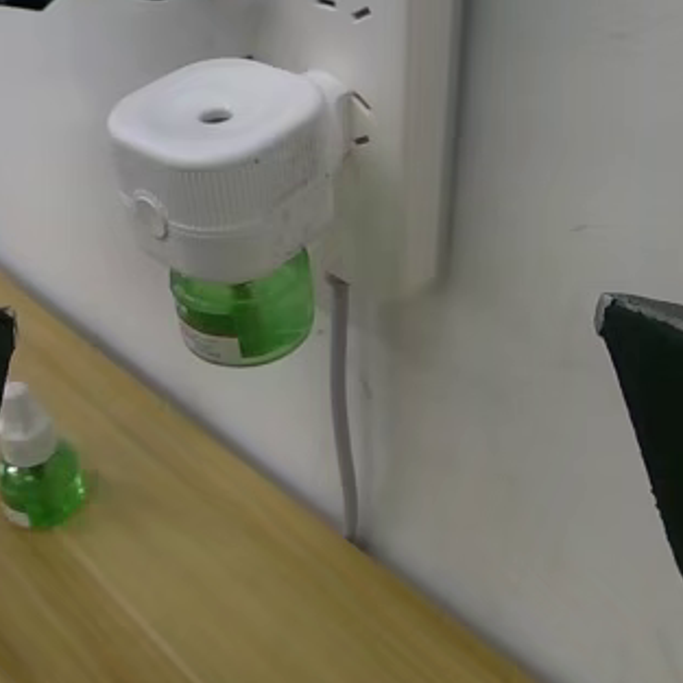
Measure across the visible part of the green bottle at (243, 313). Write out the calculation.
True size: about 4.4 cm
Endpoints: (182, 325), (313, 301)
Size in the image = sqrt((313 - 182)^2 + (325 - 301)^2) = 133 px
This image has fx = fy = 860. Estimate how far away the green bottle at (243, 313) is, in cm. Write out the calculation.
Depth = focal length * true size / size in the image = 860 * 4.4 / 133 = 28.5 cm
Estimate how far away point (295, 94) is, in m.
0.251
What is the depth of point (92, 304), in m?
0.622
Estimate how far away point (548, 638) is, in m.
0.375
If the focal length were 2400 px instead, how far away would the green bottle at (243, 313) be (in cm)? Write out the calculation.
Depth = focal length * true size / size in the image = 2400 * 4.4 / 133 = 79.4 cm
